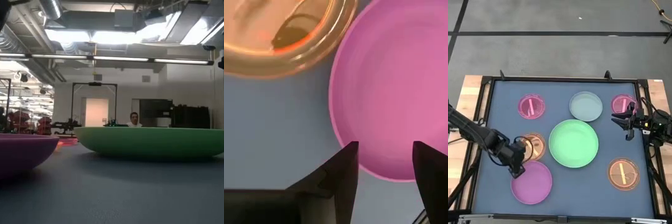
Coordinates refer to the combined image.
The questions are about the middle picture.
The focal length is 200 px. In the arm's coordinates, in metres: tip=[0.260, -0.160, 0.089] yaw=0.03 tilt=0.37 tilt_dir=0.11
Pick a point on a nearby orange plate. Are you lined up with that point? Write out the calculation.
Nearby orange plate: pixel (259, 31)
Going straight down, the gripper lands at: (343, 107)
Gap right in the image: about -0.060 m
Gap up in the image: about 0.065 m
Image right, in the arm's axes = (cos(yaw), sin(yaw)) = (cos(0.03), sin(0.03)) = (1.000, 0.030)
Image up, in the arm's axes = (-sin(yaw), cos(yaw)) = (-0.030, 1.000)
Move = gap right * image right + gap up * image up = -0.060 * (1.000, 0.030) + 0.065 * (-0.030, 1.000) = (-0.062, 0.063) m
New position = tip + move = (0.260, -0.160) + (-0.062, 0.063) = (0.198, -0.097) m
Distance to move = sqrt((-0.062)^2 + 0.063^2) = 0.088 m
Lined up (within 0.02 m)? 0.088 >= 0.02, so no
